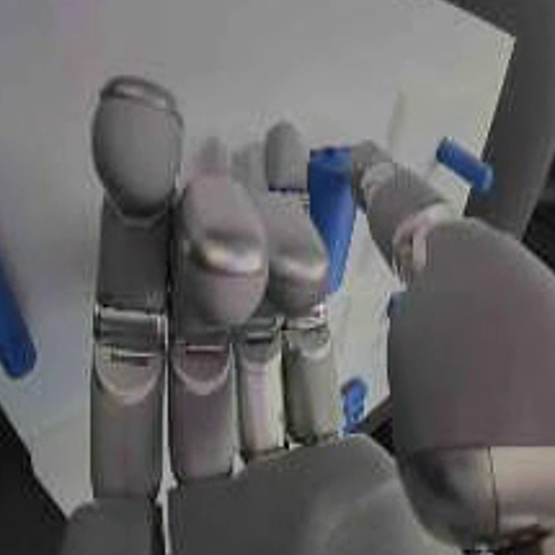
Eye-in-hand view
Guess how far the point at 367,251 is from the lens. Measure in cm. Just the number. 24.3
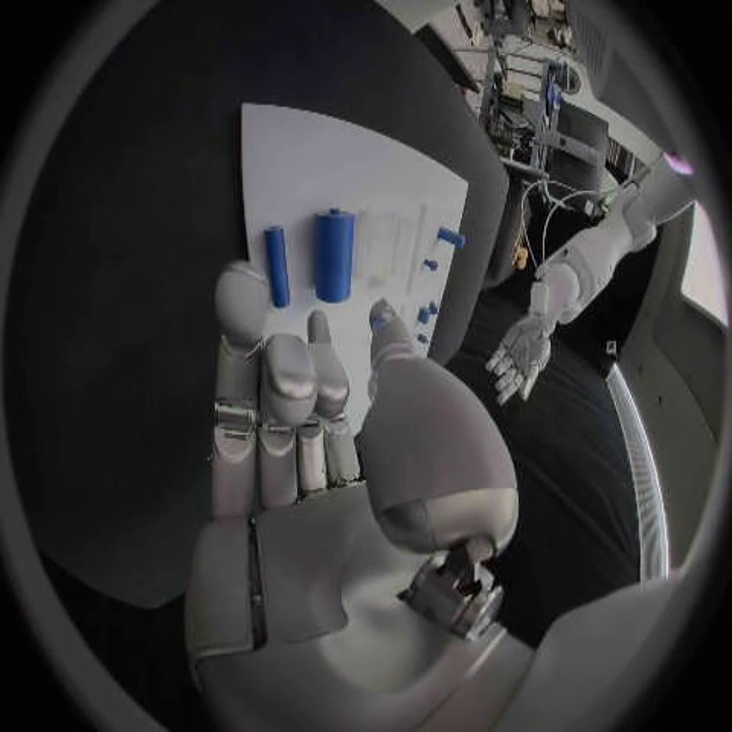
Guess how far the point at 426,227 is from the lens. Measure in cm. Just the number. 25.7
